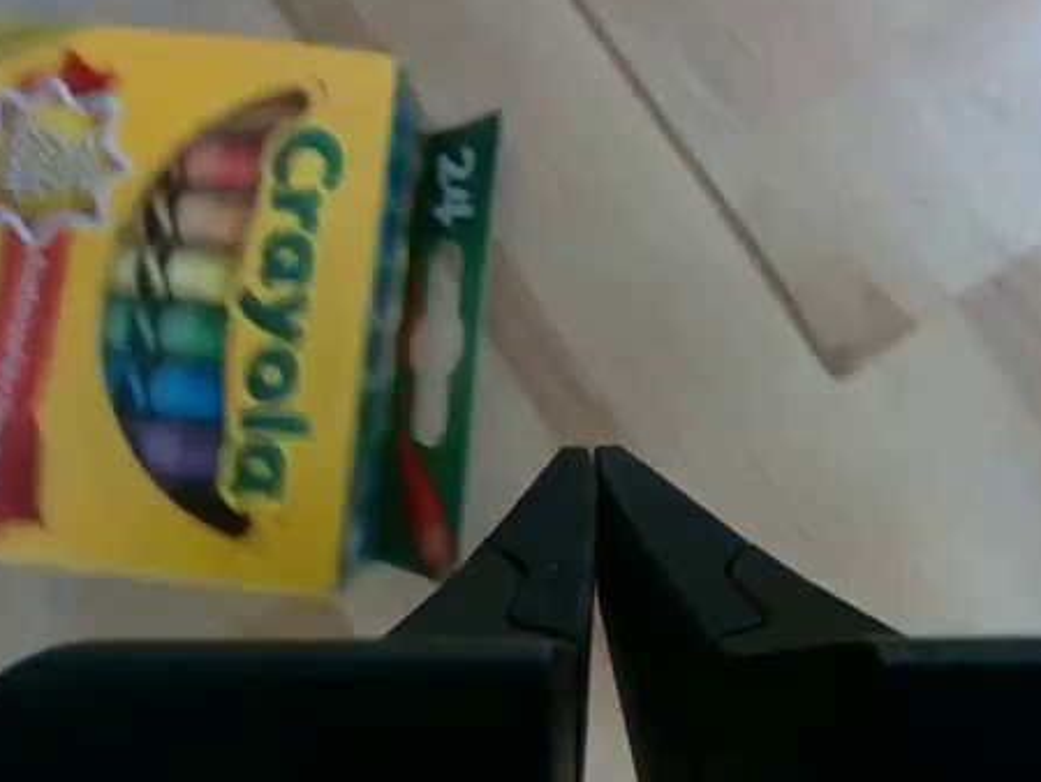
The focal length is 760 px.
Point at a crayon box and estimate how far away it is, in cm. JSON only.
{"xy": [105, 200], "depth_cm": 9.8}
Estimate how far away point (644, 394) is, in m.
0.13
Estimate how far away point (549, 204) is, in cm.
12.9
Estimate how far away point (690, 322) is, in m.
0.13
